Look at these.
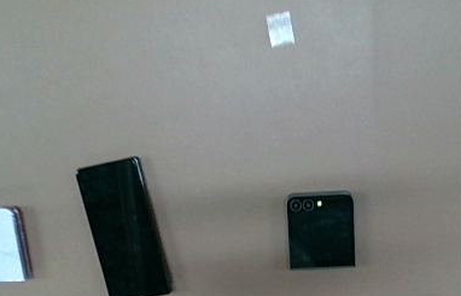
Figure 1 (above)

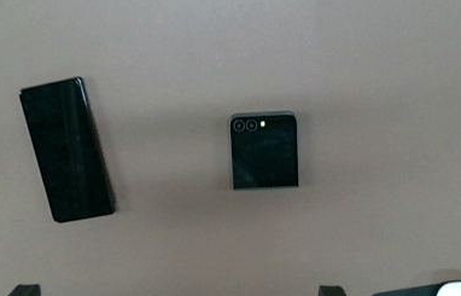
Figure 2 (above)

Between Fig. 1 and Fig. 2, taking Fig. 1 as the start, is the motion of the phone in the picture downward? no
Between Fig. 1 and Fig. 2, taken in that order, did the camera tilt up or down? down
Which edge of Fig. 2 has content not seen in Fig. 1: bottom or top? bottom
